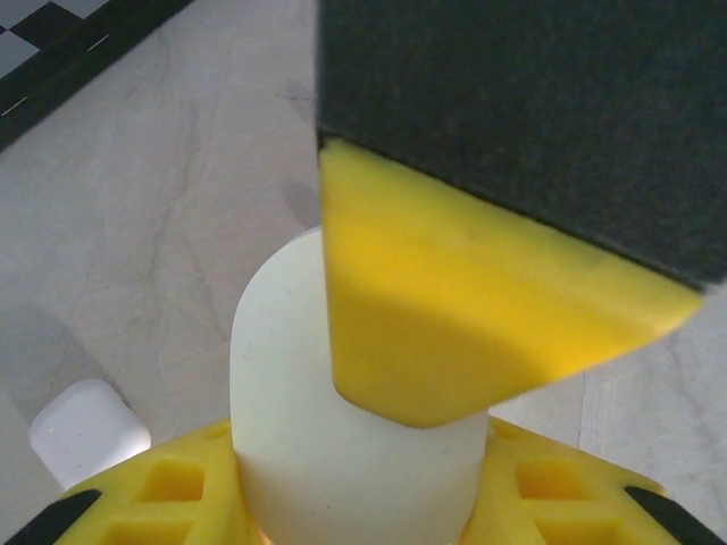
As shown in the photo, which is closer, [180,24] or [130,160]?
[130,160]

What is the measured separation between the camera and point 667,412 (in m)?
0.23

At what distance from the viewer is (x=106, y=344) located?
0.26 m

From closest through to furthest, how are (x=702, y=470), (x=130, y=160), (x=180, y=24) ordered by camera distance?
(x=702, y=470) < (x=130, y=160) < (x=180, y=24)

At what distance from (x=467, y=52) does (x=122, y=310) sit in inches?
11.30

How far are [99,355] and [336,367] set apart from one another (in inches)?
9.95

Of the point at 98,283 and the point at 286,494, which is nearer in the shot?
the point at 286,494

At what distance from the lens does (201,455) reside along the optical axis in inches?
2.75

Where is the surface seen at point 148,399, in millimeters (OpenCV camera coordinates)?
(-117, 70, 249)

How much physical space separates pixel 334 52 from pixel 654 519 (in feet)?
0.21

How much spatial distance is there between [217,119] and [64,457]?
0.24 metres

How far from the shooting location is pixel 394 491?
0.07 meters

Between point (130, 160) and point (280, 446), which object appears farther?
point (130, 160)

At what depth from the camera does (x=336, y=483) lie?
67mm

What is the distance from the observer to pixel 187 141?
329 mm

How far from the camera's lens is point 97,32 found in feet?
1.13

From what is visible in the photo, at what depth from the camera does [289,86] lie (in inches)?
13.69

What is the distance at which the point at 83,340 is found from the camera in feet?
0.87

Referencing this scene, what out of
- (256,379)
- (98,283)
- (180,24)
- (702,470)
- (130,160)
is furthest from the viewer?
(180,24)

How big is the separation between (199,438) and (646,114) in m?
0.08

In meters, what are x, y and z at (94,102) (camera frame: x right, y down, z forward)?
(-0.209, -0.137, 0.352)

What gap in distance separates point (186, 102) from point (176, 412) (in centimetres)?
23.6

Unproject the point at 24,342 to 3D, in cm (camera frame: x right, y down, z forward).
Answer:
(-20.2, 4.2, 26.8)
